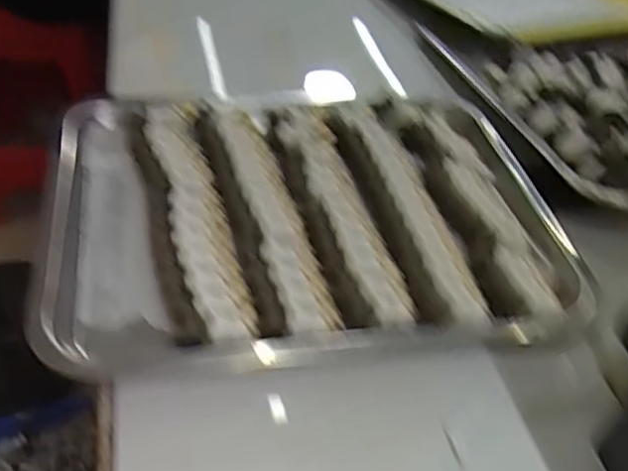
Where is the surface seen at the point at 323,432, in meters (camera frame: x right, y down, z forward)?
(0.005, 0.102, 0.320)

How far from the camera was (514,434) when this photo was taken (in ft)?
1.097

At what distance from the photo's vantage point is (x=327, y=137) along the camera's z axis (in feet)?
1.605

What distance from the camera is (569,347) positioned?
38.1 centimetres

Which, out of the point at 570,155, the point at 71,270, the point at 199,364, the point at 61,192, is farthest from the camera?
the point at 570,155

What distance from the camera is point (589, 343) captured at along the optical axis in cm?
38.9

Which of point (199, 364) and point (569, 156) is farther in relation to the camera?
point (569, 156)

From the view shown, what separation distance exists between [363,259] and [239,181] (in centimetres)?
10.2

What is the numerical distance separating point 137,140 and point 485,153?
0.903ft

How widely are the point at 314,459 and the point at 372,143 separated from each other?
0.237 m

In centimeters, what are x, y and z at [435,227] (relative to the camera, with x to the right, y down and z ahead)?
(8.2, -0.5, 42.6)

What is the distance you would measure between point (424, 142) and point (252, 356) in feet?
0.817

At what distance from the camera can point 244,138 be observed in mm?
467

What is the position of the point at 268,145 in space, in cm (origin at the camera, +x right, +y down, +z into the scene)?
(-3.7, -7.1, 48.8)

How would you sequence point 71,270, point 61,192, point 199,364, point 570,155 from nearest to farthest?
point 199,364 < point 71,270 < point 61,192 < point 570,155

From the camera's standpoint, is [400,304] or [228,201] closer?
[400,304]

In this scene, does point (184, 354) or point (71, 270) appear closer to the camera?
point (184, 354)

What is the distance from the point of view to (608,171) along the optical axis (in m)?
0.474

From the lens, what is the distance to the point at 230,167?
0.438 m

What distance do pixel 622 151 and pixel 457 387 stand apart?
0.248m

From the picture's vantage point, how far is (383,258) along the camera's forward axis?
0.404 meters

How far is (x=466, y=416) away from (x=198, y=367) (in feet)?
0.479

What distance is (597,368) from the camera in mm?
377
